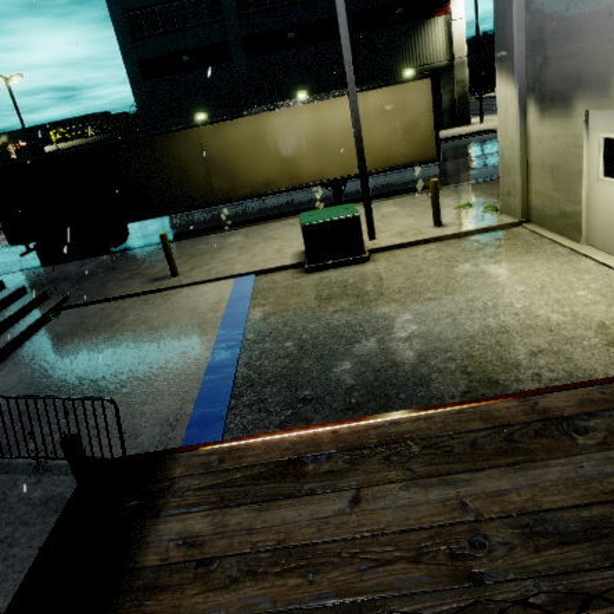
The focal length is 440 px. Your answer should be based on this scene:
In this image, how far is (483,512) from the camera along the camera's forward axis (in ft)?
5.11

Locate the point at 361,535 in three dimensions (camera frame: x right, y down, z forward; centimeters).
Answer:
(18, 76, 155)

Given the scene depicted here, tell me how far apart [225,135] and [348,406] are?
447 inches

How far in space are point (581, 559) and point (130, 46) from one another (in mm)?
37852

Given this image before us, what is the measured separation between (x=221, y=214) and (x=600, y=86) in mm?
15709

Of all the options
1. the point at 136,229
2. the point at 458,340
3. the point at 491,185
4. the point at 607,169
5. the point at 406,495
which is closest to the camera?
the point at 406,495

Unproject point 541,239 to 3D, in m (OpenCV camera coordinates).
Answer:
(4.97, -1.48, 9.61)

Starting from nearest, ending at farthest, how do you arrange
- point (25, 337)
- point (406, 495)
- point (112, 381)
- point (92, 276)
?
point (406, 495) < point (112, 381) < point (25, 337) < point (92, 276)

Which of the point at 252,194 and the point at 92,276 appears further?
the point at 252,194

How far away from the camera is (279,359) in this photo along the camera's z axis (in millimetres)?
6946

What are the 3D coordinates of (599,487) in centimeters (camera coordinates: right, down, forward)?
(97, 59, 157)

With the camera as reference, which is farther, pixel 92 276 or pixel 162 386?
pixel 92 276

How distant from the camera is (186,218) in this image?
20.9 m

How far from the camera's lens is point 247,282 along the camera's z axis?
34.0 ft

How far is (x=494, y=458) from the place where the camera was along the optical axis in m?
1.75

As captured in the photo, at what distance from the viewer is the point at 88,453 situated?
18.3 feet

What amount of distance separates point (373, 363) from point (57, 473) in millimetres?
4134

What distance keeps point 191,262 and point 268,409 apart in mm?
7632

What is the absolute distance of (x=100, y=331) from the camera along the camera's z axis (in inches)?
362

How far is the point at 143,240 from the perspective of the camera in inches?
707

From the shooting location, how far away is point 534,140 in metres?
9.56

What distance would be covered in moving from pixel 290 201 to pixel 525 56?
12.0 metres

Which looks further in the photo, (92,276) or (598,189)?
(92,276)
